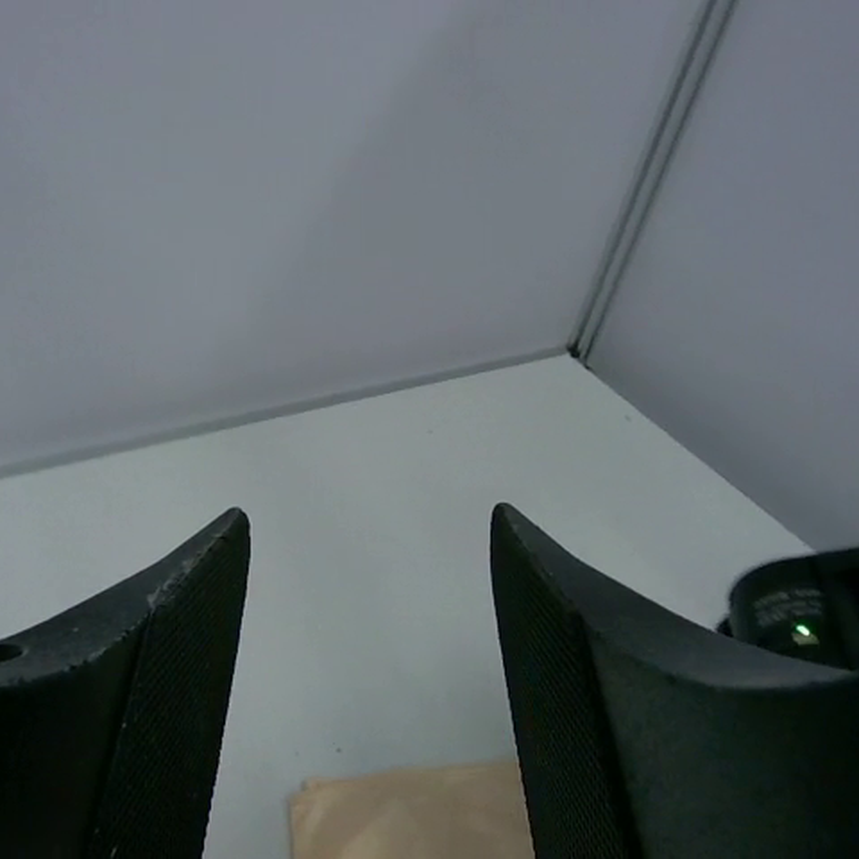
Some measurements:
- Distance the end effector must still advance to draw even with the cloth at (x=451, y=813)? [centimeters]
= 2.0
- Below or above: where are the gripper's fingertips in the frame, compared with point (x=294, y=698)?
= above
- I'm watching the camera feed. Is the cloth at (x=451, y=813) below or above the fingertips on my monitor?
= below
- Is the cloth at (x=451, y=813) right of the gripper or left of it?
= right
